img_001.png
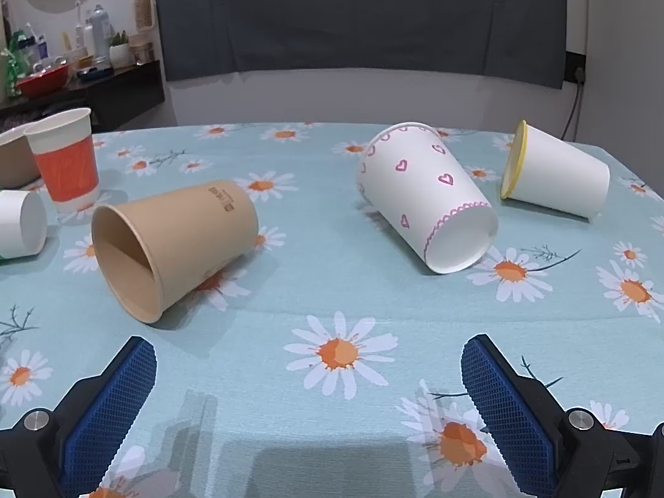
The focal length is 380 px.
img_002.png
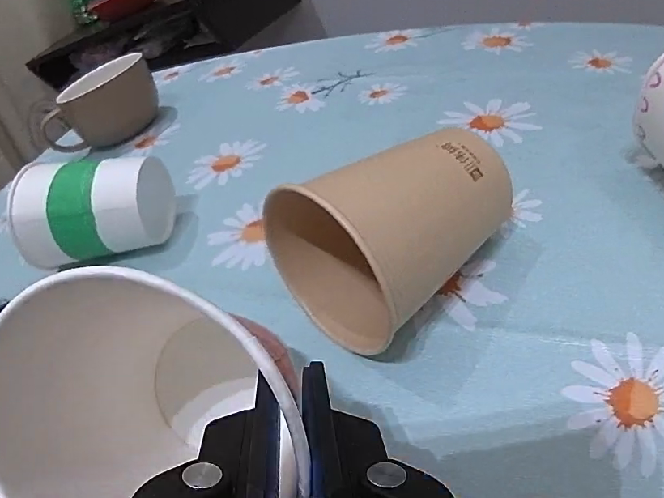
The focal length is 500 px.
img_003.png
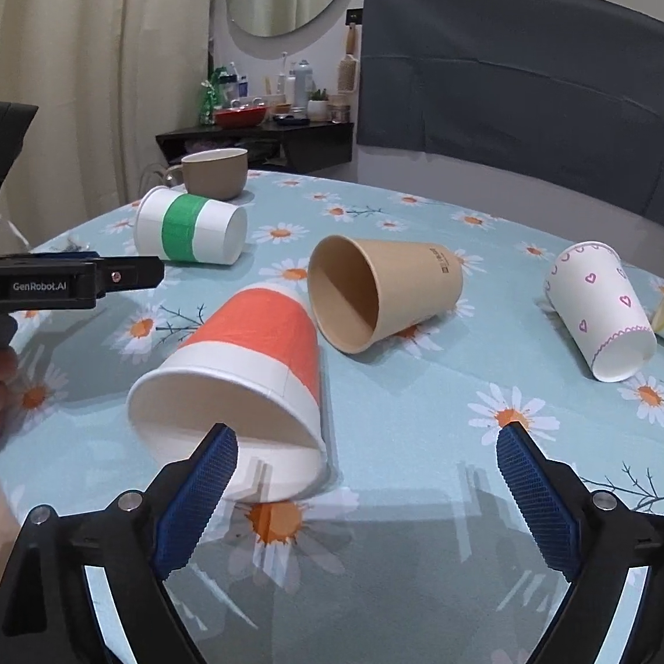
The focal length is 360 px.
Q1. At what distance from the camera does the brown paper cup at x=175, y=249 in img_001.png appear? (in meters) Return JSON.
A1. {"answer_m": 0.186}

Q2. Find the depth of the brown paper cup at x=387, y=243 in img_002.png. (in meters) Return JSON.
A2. {"answer_m": 0.154}

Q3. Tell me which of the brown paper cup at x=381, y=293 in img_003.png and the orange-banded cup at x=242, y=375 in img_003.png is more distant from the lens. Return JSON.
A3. {"answer": "brown paper cup"}

